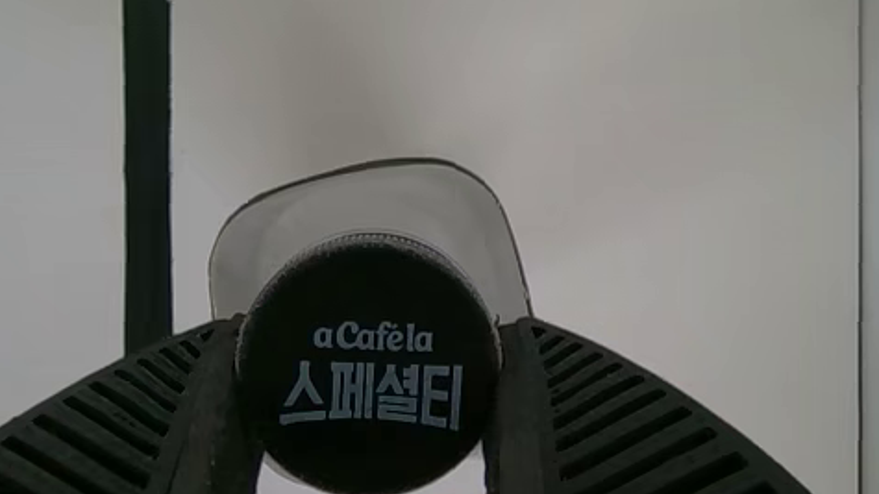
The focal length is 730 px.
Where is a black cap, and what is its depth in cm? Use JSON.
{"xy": [371, 343], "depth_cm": 10.5}
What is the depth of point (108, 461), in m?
0.086
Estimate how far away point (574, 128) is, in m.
0.313
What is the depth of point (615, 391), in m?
0.100
